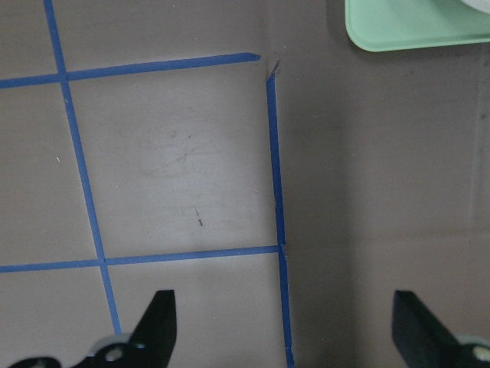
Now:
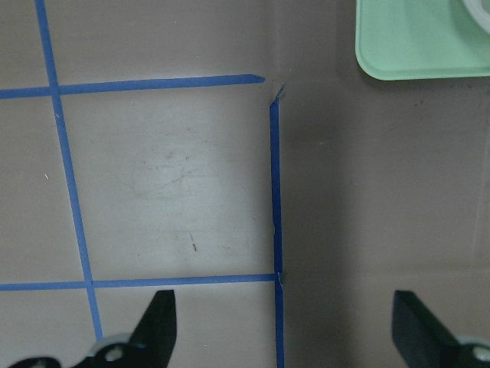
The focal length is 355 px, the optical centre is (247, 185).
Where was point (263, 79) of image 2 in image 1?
[259, 57]
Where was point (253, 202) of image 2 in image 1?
[254, 177]
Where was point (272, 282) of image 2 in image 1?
[276, 254]
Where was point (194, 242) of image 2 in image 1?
[199, 217]
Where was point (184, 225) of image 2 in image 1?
[190, 201]
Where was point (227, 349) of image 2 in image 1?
[235, 321]
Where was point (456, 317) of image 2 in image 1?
[456, 281]
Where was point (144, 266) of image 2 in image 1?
[153, 242]
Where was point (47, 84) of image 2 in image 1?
[56, 71]
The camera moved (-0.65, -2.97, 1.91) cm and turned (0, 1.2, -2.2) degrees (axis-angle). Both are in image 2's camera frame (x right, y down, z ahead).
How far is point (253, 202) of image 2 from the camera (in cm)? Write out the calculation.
Match in image 1: (254, 177)
Lens distortion: small
With the camera's turn undone = (254, 177) rotated by (0, -1.2, 2.2) degrees = (247, 177)
Shift in y = 177 - 202 = -25 px
Pixels from centre = 177 - 185 = -8 px
Depth = (focal length * move down - pixels from centre * move ahead) / shift = (355 * (-2.97) - (-8) * 1.91) / (-25) = (-1054.35 - (-15.28)) / (-25) = -1039.07 / (-25) = 41.6 cm
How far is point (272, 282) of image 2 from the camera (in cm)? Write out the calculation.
Match in image 1: (276, 254)
Lens distortion: small
With the camera's turn undone = (276, 254) rotated by (0, -1.2, 2.2) degrees = (266, 255)
Shift in y = 255 - 282 = -27 px
Pixels from centre = 255 - 185 = 70 px
Depth = (focal length * move down - pixels from centre * move ahead) / shift = (355 * (-2.97) - 70 * 1.91) / (-27) = (-1054.35 - 133.7) / (-27) = -1188.05 / (-27) = 44.0 cm
